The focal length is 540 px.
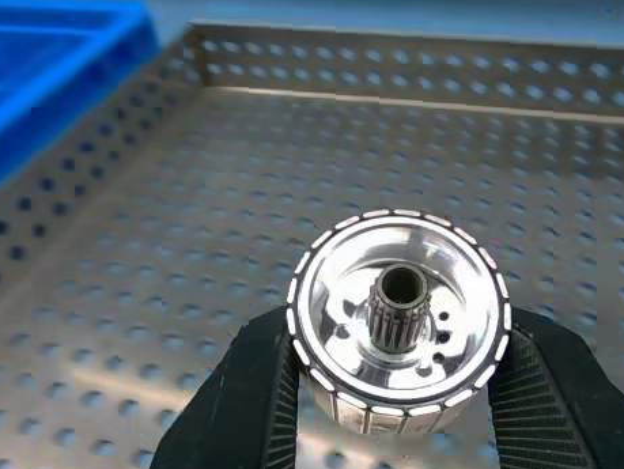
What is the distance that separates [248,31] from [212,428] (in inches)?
13.15

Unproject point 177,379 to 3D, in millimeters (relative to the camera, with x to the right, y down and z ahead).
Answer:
(-53, 57, 211)

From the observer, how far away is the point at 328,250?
0.305 feet

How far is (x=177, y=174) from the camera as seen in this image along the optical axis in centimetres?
31.6

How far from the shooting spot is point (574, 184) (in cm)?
28.1

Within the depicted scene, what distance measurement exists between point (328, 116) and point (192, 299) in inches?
6.41

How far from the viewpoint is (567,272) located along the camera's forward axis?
236 mm

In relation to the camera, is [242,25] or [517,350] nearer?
[517,350]

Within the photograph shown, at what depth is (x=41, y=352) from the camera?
228 millimetres

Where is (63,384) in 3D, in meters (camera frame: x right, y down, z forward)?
(-0.099, 0.060, 0.215)

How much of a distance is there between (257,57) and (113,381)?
239 millimetres

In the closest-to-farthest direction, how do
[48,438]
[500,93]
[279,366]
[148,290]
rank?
[279,366], [48,438], [148,290], [500,93]

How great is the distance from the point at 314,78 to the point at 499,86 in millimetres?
119

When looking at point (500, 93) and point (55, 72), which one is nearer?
point (55, 72)

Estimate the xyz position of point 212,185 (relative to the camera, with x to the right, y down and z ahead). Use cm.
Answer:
(-5.5, -2.7, 30.5)

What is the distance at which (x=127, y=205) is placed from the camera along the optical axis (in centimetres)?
29.6

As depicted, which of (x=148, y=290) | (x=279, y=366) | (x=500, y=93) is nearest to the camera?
(x=279, y=366)

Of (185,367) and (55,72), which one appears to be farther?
(55,72)

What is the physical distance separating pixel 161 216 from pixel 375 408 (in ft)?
0.760

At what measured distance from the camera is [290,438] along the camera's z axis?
7.5 centimetres

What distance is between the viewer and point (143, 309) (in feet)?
0.791

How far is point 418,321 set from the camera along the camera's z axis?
8.1 cm

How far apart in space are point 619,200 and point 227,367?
258mm
